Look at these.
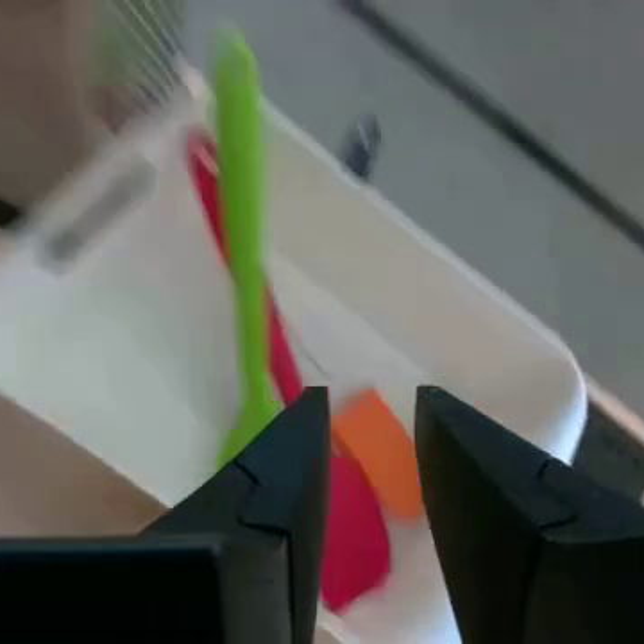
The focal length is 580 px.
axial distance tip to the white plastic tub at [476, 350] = 13.3 cm.
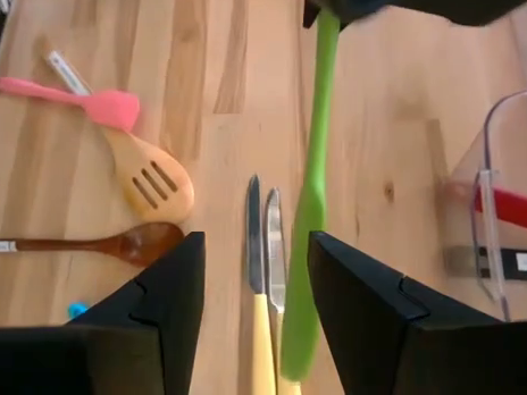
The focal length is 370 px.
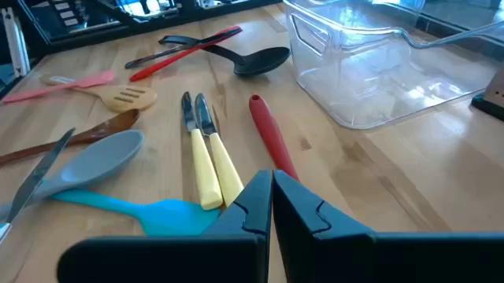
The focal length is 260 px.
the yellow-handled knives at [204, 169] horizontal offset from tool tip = Left by 5.5 cm.
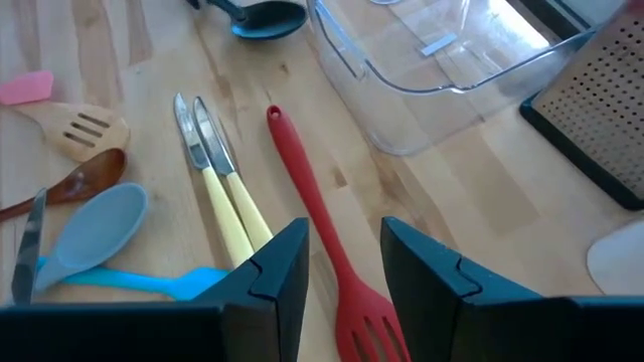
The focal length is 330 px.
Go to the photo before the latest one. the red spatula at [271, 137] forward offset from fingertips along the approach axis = 15.4 cm.
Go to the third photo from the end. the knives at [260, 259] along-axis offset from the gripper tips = 17.9 cm.
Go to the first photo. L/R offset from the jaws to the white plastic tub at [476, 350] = Right by 5.2 cm.
